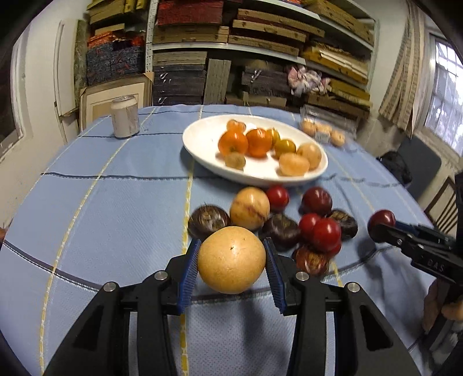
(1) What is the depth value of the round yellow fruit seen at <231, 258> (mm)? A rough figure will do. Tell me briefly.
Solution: Maybe 92 mm.
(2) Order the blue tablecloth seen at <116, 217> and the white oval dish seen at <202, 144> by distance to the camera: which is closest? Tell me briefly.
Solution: That's the blue tablecloth.
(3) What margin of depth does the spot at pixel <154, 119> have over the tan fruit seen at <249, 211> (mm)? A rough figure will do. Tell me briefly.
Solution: It's 266 mm deeper.
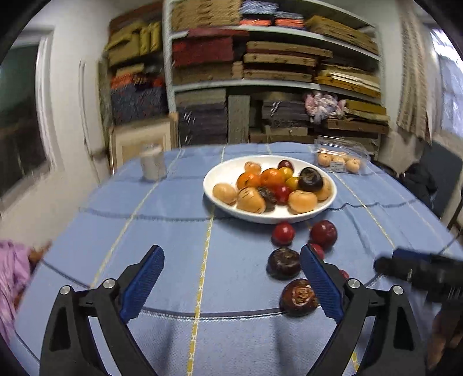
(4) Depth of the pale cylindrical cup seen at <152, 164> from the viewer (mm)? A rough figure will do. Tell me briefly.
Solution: Looks like 412 mm.
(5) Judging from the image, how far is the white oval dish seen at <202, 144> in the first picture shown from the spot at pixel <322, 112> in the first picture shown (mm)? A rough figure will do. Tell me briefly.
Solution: Roughly 391 mm.
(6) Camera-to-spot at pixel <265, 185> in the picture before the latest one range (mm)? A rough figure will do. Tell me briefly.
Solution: It's 219 mm away.
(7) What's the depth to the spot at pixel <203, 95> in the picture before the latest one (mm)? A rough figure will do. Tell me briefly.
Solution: Somewhere near 1180 mm.
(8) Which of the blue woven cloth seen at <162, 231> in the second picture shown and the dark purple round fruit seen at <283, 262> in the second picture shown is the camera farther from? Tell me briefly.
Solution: I think the blue woven cloth.
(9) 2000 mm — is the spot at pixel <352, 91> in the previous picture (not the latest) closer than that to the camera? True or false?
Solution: True
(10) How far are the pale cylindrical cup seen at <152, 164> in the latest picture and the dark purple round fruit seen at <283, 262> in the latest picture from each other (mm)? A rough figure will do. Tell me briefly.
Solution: 372 mm
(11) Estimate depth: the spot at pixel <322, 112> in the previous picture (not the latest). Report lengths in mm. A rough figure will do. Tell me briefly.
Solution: Roughly 447 mm.
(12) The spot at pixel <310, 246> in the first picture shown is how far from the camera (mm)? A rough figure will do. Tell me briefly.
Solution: Its depth is about 158 mm.
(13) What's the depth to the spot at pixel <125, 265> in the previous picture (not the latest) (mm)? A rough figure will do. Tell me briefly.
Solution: It's roughly 141 mm from the lens.
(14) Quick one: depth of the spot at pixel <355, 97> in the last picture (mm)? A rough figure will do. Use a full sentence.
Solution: The camera is 1146 mm from the spot at pixel <355, 97> in the last picture.
